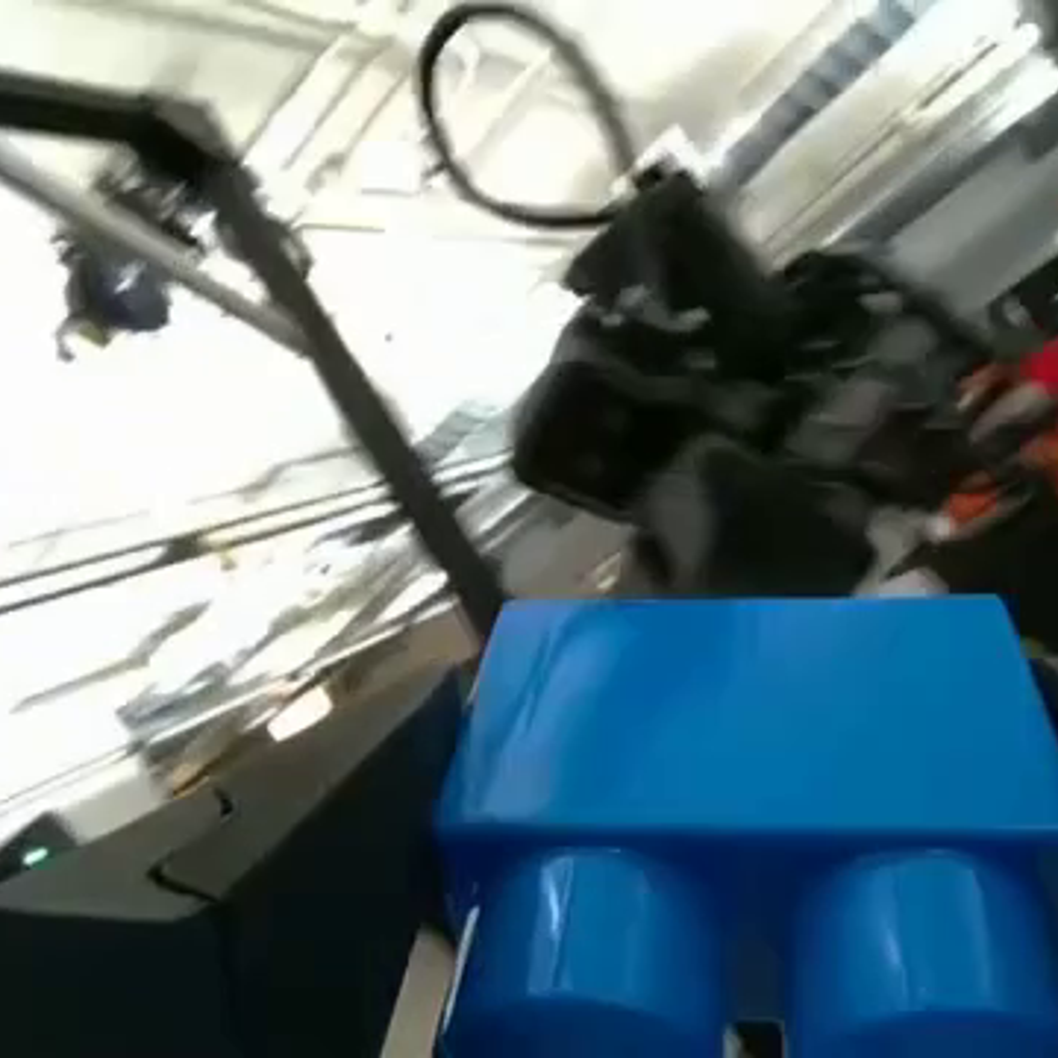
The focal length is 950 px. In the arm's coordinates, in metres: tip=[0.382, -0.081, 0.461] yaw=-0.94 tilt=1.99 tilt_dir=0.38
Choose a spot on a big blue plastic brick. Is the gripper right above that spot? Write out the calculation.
Big blue plastic brick: pixel (765, 821)
Where the gripper would land: (739, 694)
Offset right in the picture ≈ -0.005 m (as if seen from straight overhead; perspective puts the point's pixel right of the landing spot)
Offset up in the picture ≈ -0.020 m
Picture right, in the arm's axes = (cos(yaw), sin(yaw)) = (cos(-0.94), sin(-0.94)) = (0.590, -0.808)
Picture up, in the arm's axes = (-sin(yaw), cos(yaw)) = (0.808, 0.590)
Move = offset right × picture right + offset up × picture up = -0.005 × (0.590, -0.808) + (-0.020) × (0.808, 0.590) = (-0.019, -0.008) m
New position = tip + move = (0.382, -0.081) + (-0.019, -0.008) = (0.363, -0.089) m
Length of the move = √((-0.019)² + (-0.008)²) = 0.021 m
Lined up (within 0.02 m)? 0.021 ≥ 0.02, so no
